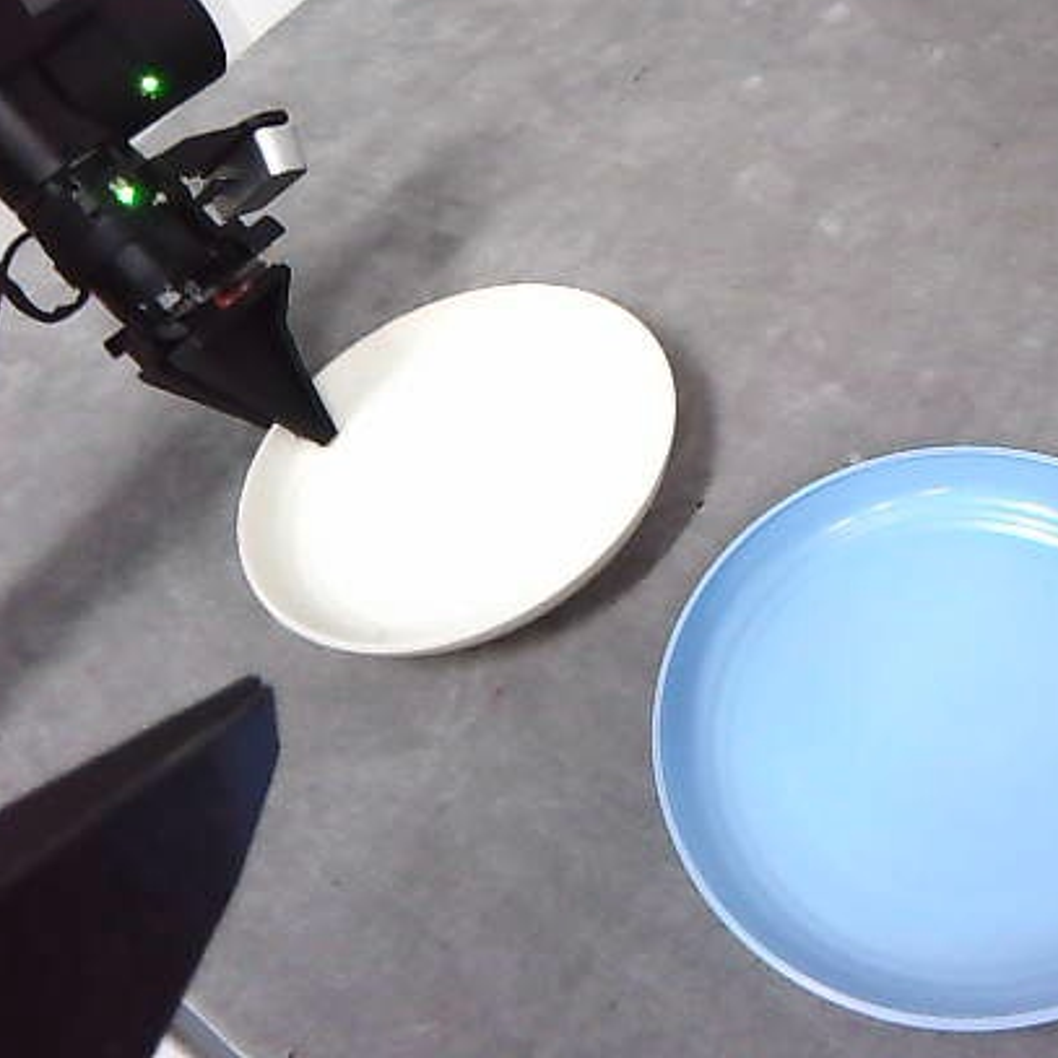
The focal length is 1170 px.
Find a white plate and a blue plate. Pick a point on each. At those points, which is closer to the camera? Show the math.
White plate: at (490, 466), depth ≈ 52.3 cm
Blue plate: at (905, 809), depth ≈ 38.1 cm
Comparison: 38.1 < 52.3
Answer: blue plate
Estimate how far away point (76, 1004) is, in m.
0.091
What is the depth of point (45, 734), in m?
0.507
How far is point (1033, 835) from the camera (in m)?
0.368
